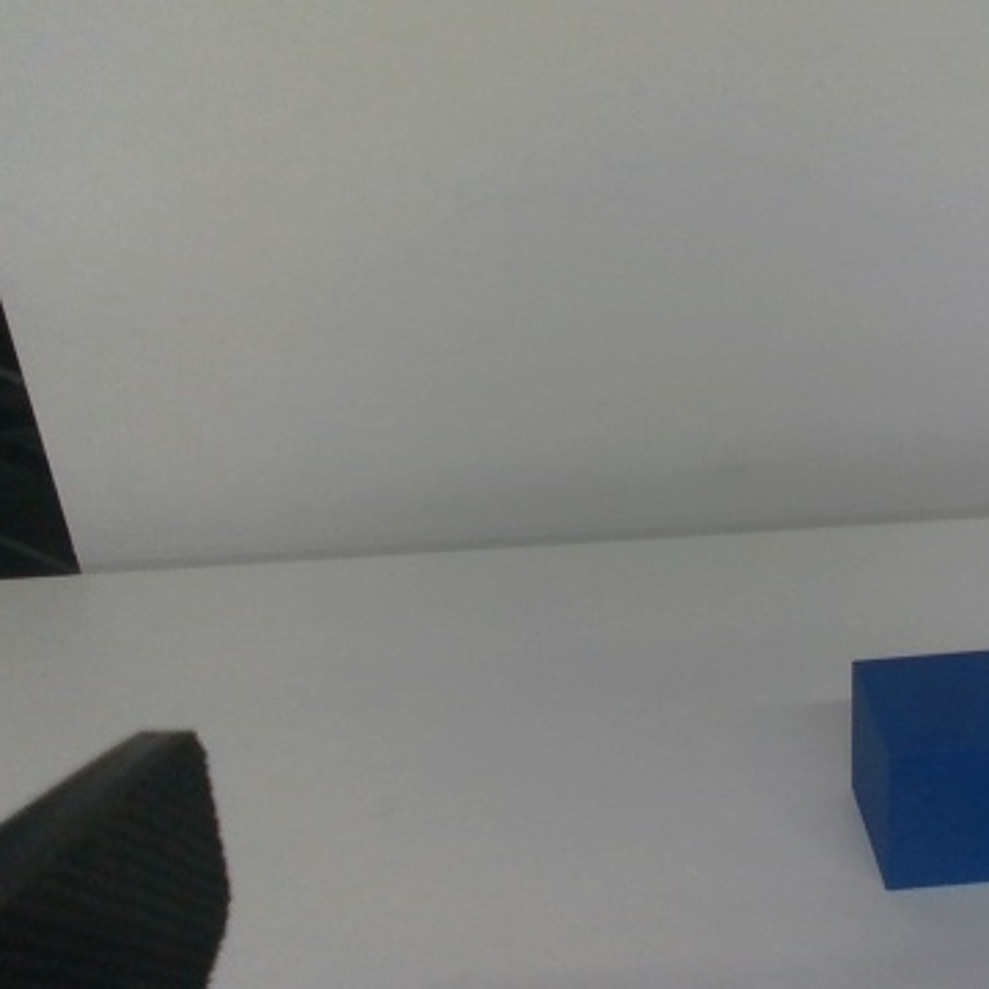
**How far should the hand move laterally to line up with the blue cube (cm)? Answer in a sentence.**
In the left-right direction, the blue cube is displaced from the claw by 8.2 cm right.

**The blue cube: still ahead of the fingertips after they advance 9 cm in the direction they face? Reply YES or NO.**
YES.

